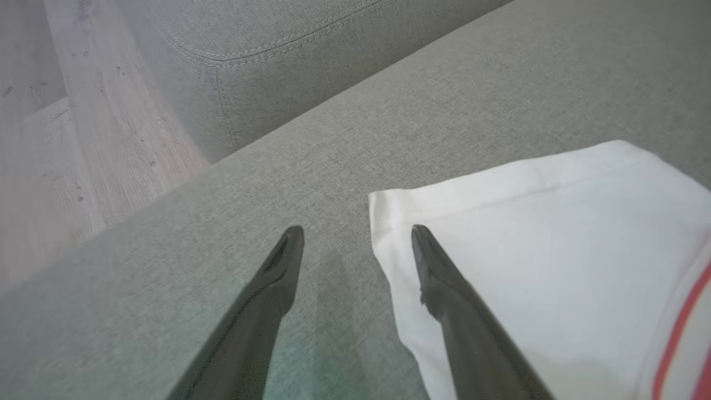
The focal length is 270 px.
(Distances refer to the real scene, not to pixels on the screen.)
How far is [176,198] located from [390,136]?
12.1cm

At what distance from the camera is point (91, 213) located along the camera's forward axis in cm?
53.3

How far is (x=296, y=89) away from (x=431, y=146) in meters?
0.18

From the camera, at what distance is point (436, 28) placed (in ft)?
1.03

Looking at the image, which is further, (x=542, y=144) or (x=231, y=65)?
(x=231, y=65)

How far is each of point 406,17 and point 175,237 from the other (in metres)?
0.31

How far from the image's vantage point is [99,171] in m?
0.57

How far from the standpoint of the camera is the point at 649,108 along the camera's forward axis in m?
0.15

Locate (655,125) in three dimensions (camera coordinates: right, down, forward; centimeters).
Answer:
(16.9, -4.9, 14.4)

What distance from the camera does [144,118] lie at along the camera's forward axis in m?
0.62

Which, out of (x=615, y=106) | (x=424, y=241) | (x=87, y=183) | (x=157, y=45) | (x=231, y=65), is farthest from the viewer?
(x=87, y=183)

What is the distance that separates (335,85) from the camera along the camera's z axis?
0.920ft

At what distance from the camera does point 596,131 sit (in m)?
0.14

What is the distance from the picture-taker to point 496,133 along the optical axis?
5.73 inches

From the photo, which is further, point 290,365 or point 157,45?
point 157,45

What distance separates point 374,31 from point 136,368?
319 millimetres

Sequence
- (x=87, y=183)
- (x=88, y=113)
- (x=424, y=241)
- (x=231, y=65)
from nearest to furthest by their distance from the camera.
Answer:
(x=424, y=241) → (x=231, y=65) → (x=87, y=183) → (x=88, y=113)

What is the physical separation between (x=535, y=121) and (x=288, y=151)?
138 mm

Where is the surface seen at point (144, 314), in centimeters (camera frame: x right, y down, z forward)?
(-9.2, 4.5, 11.5)

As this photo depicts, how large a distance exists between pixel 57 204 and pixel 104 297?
2.178 ft

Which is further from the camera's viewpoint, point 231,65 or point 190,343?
point 231,65

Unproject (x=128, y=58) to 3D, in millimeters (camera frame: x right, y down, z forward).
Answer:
(-613, -415, 699)

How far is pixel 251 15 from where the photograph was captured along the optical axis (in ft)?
0.78
